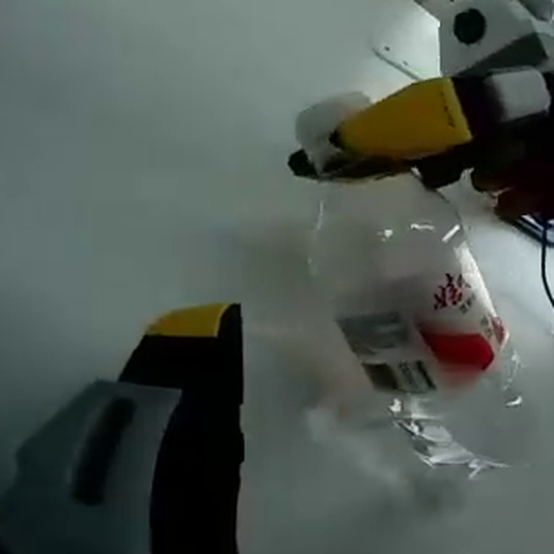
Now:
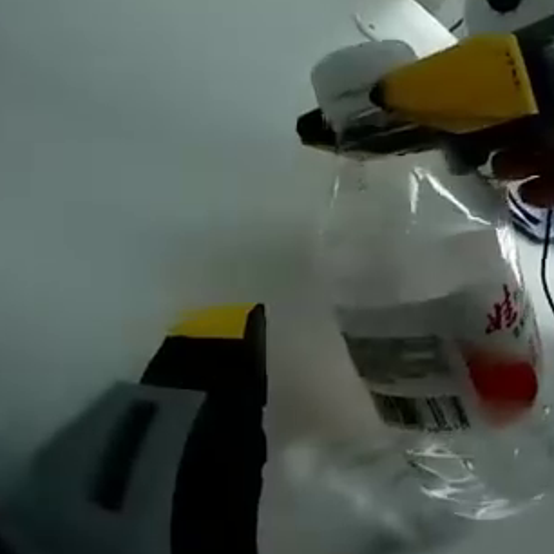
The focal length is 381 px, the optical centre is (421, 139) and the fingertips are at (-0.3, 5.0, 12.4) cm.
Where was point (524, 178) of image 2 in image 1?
[499, 190]
